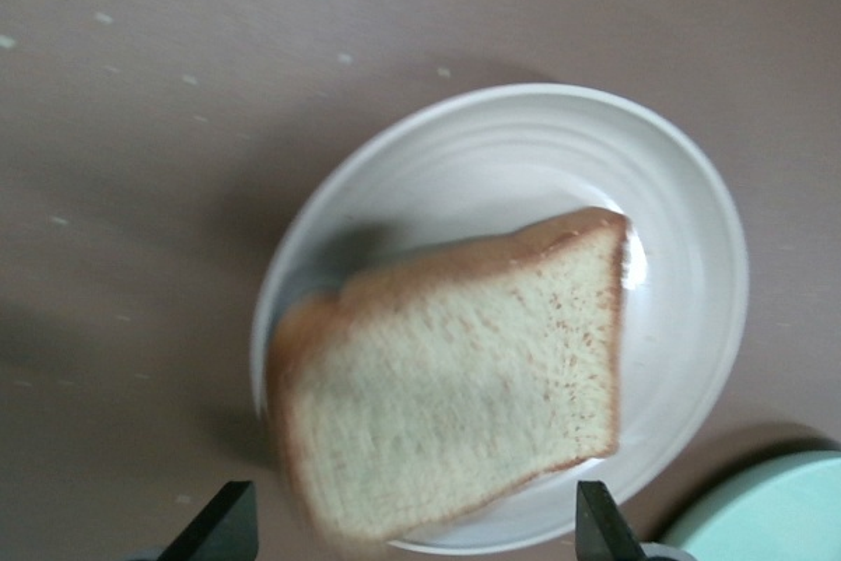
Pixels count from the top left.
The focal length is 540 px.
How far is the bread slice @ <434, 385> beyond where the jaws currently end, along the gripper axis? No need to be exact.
Still 3 cm.

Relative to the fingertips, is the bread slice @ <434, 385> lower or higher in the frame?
In the frame, the bread slice @ <434, 385> appears higher than the fingertips.

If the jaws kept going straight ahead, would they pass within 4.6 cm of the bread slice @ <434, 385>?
Yes

